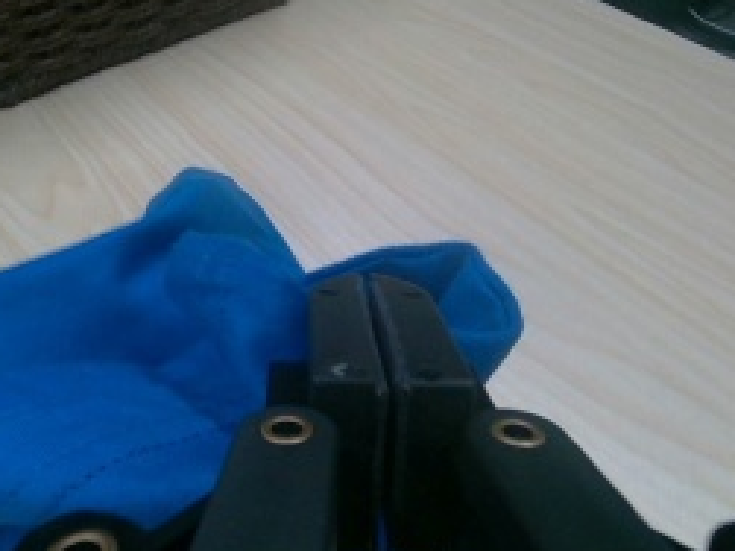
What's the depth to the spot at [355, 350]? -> 8.5 cm
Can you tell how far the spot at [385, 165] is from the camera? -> 30.6 cm
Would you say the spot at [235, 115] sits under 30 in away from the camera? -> yes
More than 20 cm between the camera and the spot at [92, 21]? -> yes
